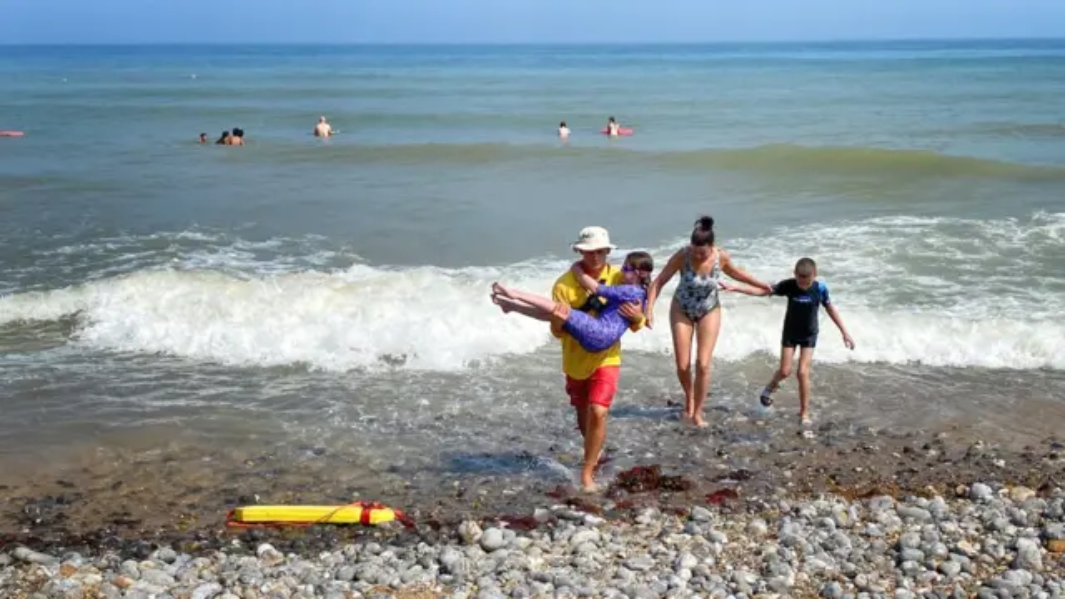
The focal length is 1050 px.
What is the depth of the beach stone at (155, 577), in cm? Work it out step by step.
Endpoints: (141, 575), (174, 580)
Physical size ≈ 19.7 cm
Apparent size = √((174 − 141)² + (580 − 575)²) = 33 px
Distance = focal length × physical size ÷ apparent size = 1050 × 19.7 ÷ 33 = 626.8 cm
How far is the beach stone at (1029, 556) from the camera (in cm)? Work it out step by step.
Endpoints: (1027, 537), (1027, 569)
Physical size ≈ 18.9 cm
Apparent size = 569 − 537 = 32 px
Distance = focal length × physical size ÷ apparent size = 1050 × 18.9 ÷ 32 = 620.2 cm
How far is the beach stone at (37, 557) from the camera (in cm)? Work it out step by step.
Endpoints: (12, 550), (58, 562)
Physical size ≈ 29.2 cm
Apparent size = √((58 − 12)² + (562 − 550)²) = 48 px
Distance = focal length × physical size ÷ apparent size = 1050 × 29.2 ÷ 48 = 638.8 cm
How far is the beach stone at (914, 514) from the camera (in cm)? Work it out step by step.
Endpoints: (896, 509), (932, 517)
Physical size ≈ 24.8 cm
Apparent size = √((932 − 896)² + (517 − 509)²) = 37 px
Distance = focal length × physical size ÷ apparent size = 1050 × 24.8 ÷ 37 = 703.8 cm
